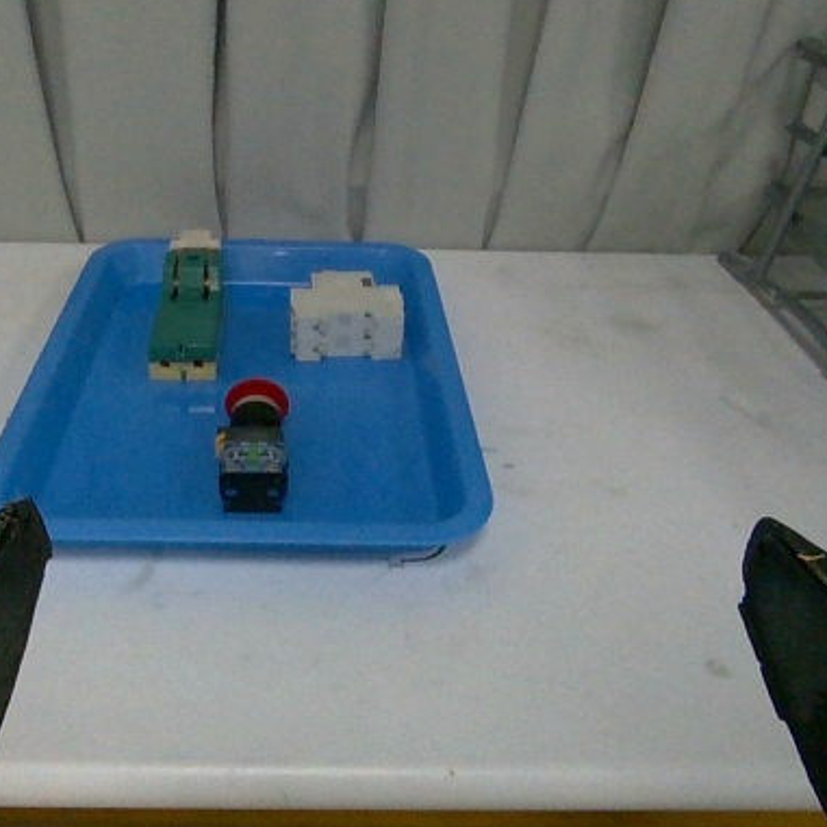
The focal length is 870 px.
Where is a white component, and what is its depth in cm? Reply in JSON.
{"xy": [348, 315], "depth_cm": 58.0}
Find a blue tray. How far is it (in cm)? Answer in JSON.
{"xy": [107, 446], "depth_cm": 51.4}
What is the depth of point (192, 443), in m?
0.52
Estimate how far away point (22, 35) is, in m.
0.64
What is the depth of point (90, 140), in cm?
68.4
